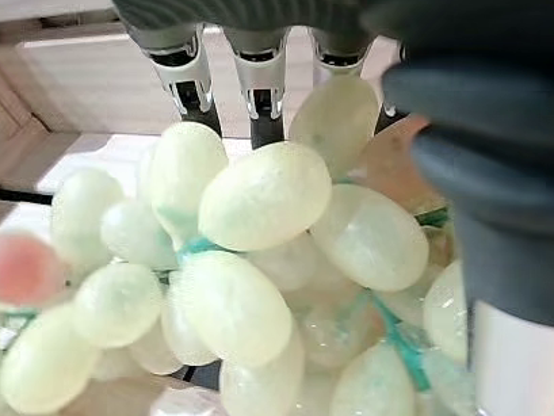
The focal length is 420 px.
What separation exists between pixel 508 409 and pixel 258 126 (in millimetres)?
110

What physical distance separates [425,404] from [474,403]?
0.127 feet

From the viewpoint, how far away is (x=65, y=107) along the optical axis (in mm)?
329

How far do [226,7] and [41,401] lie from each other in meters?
0.128

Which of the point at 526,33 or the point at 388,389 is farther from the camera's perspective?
the point at 388,389

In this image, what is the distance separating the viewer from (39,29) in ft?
1.004

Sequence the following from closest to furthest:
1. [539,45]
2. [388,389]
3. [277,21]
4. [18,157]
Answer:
[539,45], [277,21], [388,389], [18,157]

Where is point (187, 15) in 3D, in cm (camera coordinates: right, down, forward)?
(-1.7, -3.6, 8.8)

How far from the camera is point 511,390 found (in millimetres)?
68

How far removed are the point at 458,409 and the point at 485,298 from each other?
0.054m

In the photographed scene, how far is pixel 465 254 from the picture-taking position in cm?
6.6

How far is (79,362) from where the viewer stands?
13.8cm

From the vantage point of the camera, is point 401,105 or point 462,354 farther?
point 462,354

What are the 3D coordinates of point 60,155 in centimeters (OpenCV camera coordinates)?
(-15.5, -3.6, 31.9)

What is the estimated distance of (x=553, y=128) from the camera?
0.047 metres

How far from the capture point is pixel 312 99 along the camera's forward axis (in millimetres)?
128

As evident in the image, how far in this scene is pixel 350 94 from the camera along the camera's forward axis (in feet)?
0.408

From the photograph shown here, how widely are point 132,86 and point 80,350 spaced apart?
204 mm

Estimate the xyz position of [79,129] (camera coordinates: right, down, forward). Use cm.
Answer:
(-14.8, -5.7, 33.7)

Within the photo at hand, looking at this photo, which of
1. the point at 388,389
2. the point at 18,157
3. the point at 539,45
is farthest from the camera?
the point at 18,157

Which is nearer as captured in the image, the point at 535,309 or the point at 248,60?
the point at 535,309

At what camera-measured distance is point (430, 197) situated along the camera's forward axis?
0.125 meters

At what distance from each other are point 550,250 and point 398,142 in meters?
0.074
